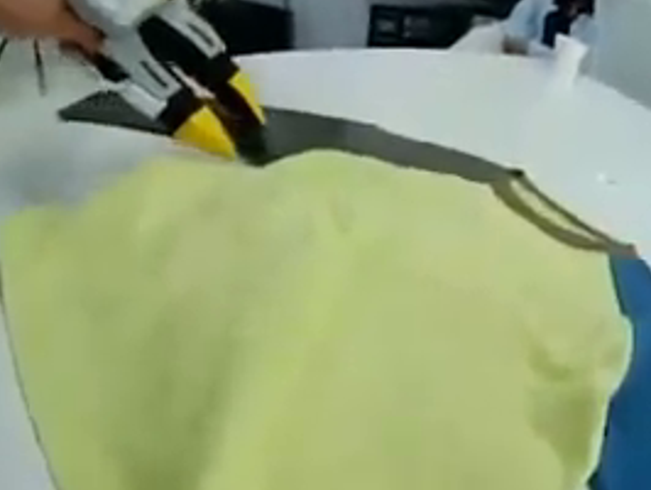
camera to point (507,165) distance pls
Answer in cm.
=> 47.5 centimetres.
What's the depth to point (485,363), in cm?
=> 25.0 centimetres.
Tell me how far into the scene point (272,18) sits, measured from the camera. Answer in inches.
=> 98.8 inches.
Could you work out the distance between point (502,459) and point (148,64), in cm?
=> 33.4 centimetres.
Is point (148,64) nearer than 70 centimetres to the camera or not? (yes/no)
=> Yes.
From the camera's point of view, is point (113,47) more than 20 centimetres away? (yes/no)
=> Yes.
